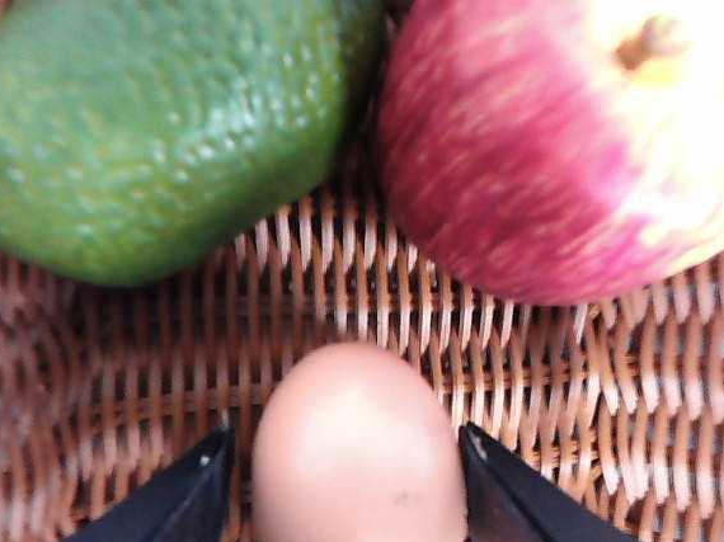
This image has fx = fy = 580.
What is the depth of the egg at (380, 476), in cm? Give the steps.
True size ~ 4.0 cm
Edges: (253, 476), (461, 476)
Apparent size = 461 - 253 = 208 px
Depth = focal length * true size / apparent size = 580 * 4.0 / 208 = 11.2 cm
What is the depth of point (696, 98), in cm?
7.9
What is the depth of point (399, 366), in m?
0.12
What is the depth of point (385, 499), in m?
0.10
